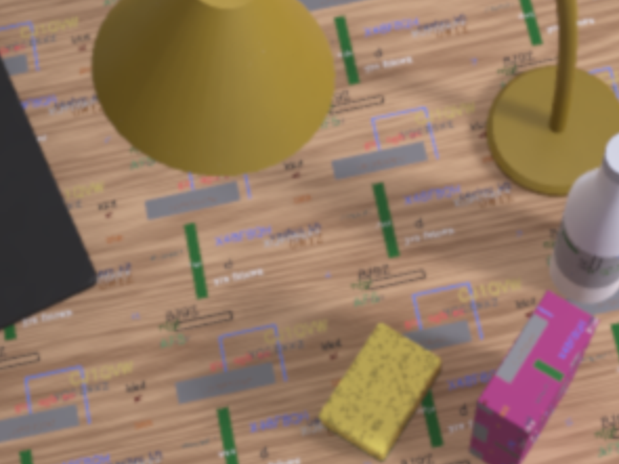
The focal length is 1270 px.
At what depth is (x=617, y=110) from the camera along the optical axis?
1.052 metres

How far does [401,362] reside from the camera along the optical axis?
0.977m

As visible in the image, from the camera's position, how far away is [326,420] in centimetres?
96.8

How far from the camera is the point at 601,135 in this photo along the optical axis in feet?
3.430

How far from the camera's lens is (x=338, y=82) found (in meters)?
1.103

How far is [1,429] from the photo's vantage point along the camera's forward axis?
1.024 metres

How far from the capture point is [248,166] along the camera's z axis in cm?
73.3

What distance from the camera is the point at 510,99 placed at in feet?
3.489
